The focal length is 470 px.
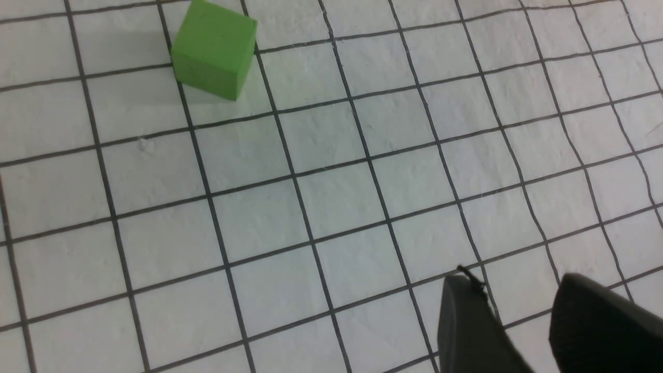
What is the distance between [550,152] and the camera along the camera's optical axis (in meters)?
0.314

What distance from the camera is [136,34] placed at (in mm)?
262

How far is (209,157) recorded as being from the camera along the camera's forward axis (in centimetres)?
25.7

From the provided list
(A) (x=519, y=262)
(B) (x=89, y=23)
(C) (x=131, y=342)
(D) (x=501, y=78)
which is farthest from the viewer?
(D) (x=501, y=78)

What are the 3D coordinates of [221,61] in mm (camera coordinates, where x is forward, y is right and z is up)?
(235, -56, 65)

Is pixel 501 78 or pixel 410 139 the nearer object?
pixel 410 139

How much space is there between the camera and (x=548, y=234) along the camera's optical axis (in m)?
0.300

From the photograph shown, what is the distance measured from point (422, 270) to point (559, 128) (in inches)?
5.63

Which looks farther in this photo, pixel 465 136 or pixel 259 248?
pixel 465 136

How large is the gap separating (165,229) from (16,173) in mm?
76

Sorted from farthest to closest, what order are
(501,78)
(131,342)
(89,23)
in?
(501,78) > (89,23) > (131,342)

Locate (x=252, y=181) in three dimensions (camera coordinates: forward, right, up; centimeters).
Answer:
(26.0, -4.6, 0.6)

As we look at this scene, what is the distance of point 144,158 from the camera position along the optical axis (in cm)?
24.9

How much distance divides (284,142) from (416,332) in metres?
0.132

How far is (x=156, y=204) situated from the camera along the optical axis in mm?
245

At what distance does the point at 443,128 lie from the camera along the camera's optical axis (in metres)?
0.298

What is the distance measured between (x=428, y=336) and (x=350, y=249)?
2.60 inches

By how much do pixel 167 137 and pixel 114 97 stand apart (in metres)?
0.035

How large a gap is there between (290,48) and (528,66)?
0.165m

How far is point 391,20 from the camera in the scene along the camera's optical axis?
305 mm

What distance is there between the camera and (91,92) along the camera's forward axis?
249 millimetres

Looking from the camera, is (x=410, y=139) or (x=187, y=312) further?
(x=410, y=139)

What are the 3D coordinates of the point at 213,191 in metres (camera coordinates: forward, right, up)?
(0.254, -0.065, 0.001)
